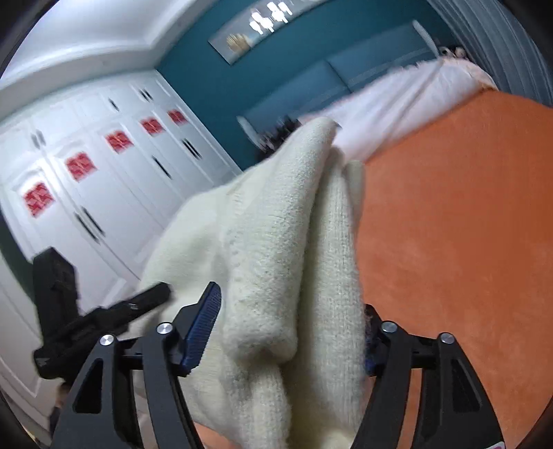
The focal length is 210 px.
closest between the spot at (198, 181) and the spot at (398, 308) - The spot at (398, 308)
greater camera distance (the spot at (225, 120), the spot at (389, 231)) - The spot at (225, 120)
the spot at (258, 101) camera distance - 161.3 centimetres
larger camera distance the spot at (111, 170) or the spot at (382, 190) - The spot at (111, 170)
estimated 3D distance, the spot at (258, 101) to the spot at (382, 190) - 151.7 centimetres
Euclidean the spot at (198, 181)–the spot at (389, 231) - 153.7 centimetres
the spot at (111, 170) distance from the spot at (225, 120) - 116.2 centimetres
